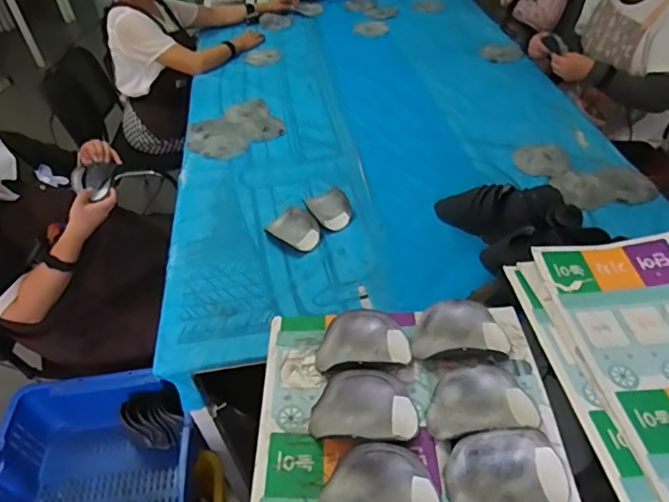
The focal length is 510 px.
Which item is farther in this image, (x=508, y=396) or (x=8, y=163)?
(x=8, y=163)

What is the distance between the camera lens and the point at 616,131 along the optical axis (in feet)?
5.569

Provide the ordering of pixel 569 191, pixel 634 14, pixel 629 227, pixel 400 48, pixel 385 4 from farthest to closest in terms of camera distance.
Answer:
pixel 385 4 → pixel 400 48 → pixel 634 14 → pixel 569 191 → pixel 629 227

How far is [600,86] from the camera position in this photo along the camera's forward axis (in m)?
1.571

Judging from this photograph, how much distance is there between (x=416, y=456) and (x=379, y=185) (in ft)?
2.758

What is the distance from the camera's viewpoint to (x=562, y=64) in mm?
1658

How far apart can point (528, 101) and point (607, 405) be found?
1206 millimetres

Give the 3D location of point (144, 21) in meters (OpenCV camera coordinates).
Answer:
(-0.692, -0.836, 1.861)

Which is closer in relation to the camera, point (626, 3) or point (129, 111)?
point (626, 3)

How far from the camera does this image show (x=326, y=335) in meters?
0.790

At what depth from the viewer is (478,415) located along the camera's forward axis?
0.664 meters

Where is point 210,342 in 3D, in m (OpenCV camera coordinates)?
(-0.252, 0.185, 1.035)

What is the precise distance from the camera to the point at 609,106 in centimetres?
166.7

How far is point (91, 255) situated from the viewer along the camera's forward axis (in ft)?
4.350

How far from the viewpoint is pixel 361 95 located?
1736 millimetres

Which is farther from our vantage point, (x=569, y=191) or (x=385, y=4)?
(x=385, y=4)

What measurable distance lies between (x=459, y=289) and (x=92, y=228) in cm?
84.8

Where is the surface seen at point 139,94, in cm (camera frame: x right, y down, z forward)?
(-77.2, -61.8, 201.4)

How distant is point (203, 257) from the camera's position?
1204mm

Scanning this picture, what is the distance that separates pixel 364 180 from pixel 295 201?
0.197 m

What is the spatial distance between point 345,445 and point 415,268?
529 mm

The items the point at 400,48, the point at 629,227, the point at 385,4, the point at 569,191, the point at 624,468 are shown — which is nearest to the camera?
the point at 624,468

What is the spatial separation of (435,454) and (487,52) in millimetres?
1659
